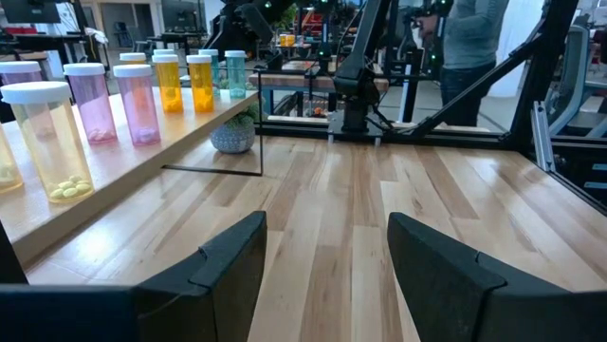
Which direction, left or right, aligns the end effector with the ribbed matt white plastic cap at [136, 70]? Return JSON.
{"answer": "left"}
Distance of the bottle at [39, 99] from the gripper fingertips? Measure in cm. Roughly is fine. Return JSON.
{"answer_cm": 16}
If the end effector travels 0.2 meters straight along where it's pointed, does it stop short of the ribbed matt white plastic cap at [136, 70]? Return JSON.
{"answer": false}
